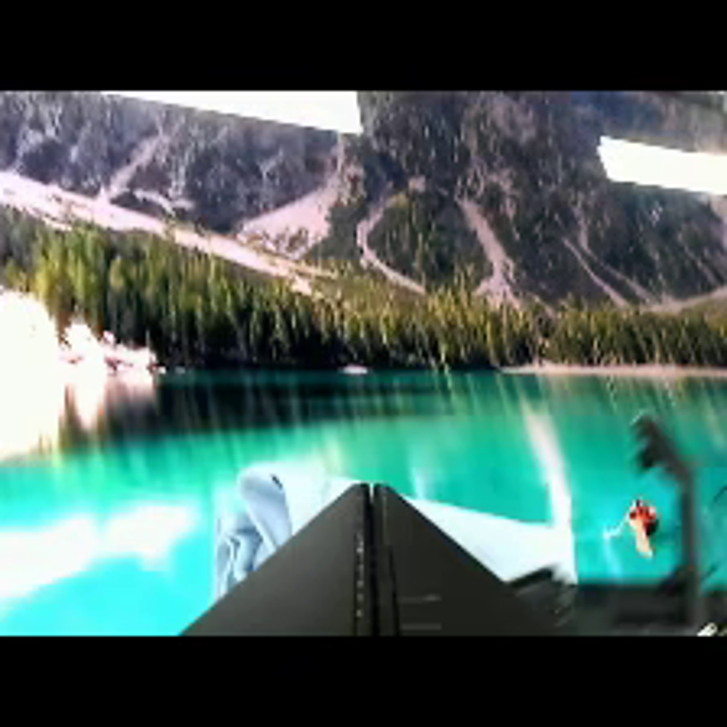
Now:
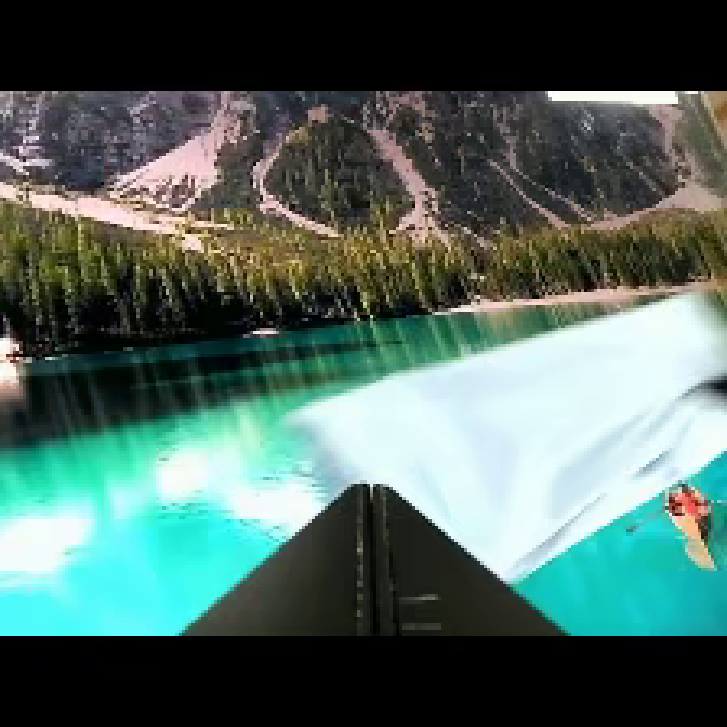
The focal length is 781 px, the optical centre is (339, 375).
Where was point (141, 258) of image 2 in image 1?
[259, 294]
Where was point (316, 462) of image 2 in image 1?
hidden
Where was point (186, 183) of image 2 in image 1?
[301, 233]
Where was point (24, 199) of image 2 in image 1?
[169, 235]
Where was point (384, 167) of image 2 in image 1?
[470, 236]
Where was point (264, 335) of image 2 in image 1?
[354, 372]
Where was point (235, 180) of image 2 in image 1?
[342, 234]
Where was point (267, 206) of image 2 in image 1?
[367, 260]
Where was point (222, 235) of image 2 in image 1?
[327, 282]
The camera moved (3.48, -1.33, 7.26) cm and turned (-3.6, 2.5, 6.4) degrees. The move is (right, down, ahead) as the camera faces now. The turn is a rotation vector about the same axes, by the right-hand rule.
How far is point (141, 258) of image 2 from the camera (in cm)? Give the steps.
In image 1: (259, 294)
Lens distortion: small
Without the rotation = (259, 294) rotated by (3.6, -2.5, -6.4) degrees = (212, 255)
Shift in x = 212 - 141 = 71 px
Pixels from centre = 212 - 339 = -127 px
Depth = (focal length * move right - pixels from centre * move ahead) / shift = (781 * 3.48 - (-127) * 7.26) / 71 = (2717.88 - (-922.02)) / 71 = 3639.9 / 71 = 51.3 cm
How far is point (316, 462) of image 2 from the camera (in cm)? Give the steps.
In image 1: hidden, so can't triangulate
Depth ~ 53.2 cm
